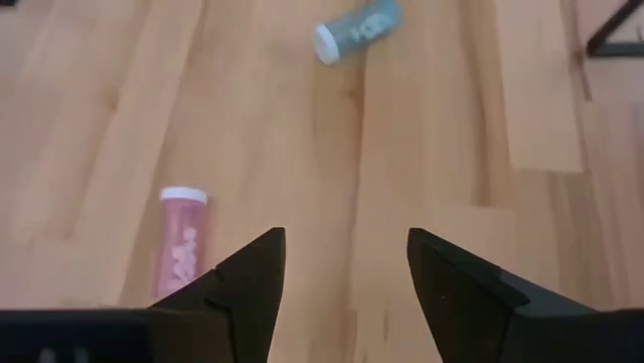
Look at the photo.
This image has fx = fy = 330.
Estimate the distance from the camera to the spot at (x=179, y=78).
Answer: The depth is 0.248 meters.
is the spot at (x=43, y=108) more distant from the lens than the spot at (x=258, y=205)
Reply YES or NO.
Answer: YES
Could you estimate how far the spot at (x=283, y=90) is from the camera?
Answer: 0.235 meters.
what depth is the spot at (x=400, y=165) at
Answer: Close to 0.208 meters.
distance camera the spot at (x=44, y=290)
Answer: 0.204 meters, roughly.
What's the 3D distance the spot at (x=283, y=90) to the spot at (x=44, y=290)?
Answer: It's about 0.202 meters.
